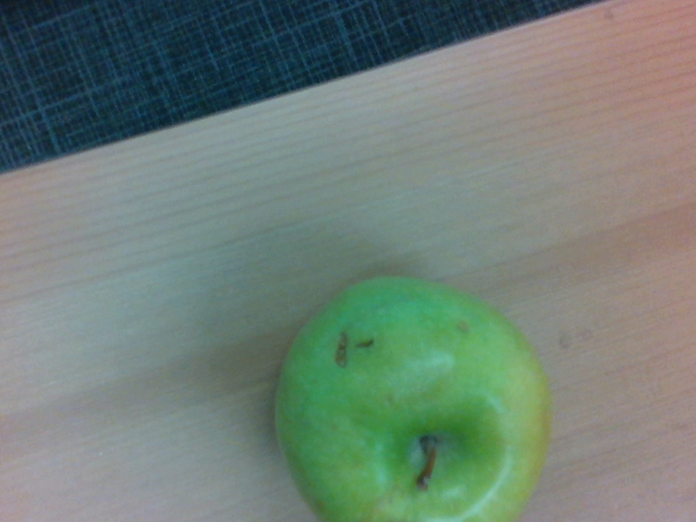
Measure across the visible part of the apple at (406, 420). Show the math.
Real span ≈ 6.2 cm
Edges: (280, 378), (542, 465)
Span in pixels = √((542 - 280)² + (465 - 378)²) = 276 px
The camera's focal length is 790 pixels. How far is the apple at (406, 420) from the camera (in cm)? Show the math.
Depth = focal length × real span / span in pixels = 790 × 6.2 / 276 = 17.7 cm
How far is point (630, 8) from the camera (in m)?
0.222
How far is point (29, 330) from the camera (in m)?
0.208
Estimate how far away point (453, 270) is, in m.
0.216
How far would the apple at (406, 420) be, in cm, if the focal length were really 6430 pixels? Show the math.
Depth = focal length × real span / span in pixels = 6430 × 6.2 / 276 = 144.4 cm
